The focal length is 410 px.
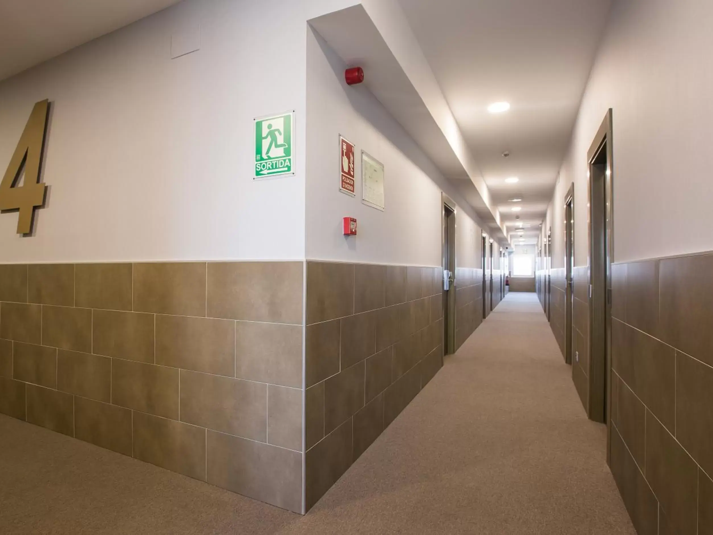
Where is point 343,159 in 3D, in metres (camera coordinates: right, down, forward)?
(-0.08, -0.64, 2.42)

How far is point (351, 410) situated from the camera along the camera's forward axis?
2492 mm

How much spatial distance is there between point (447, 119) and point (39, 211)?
3.59 metres

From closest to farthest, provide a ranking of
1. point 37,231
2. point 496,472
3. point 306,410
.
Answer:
point 306,410 → point 496,472 → point 37,231

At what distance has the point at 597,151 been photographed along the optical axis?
3068mm

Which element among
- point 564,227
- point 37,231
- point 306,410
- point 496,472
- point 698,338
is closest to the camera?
point 698,338

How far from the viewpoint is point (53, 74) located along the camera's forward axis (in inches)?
113

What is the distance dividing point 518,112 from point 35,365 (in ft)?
16.0

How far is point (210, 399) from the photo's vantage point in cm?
218

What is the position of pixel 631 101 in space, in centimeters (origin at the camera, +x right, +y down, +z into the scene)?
(140, -85, 215)

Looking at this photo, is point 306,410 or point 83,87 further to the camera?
point 83,87

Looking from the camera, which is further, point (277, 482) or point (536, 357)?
point (536, 357)

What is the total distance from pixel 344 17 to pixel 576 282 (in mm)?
3664

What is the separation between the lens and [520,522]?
6.47ft

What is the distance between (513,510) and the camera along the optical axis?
2.07 m

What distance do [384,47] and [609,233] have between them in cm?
177

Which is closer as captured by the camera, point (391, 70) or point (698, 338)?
point (698, 338)

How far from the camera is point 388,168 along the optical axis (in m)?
3.23

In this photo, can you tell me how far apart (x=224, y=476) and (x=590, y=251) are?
3125 millimetres

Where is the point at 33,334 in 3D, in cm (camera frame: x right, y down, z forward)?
(-237, 49, 286)

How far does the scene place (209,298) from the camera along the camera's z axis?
7.20 ft

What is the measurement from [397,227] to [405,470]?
5.94 ft

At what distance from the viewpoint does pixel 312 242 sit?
2.05 metres
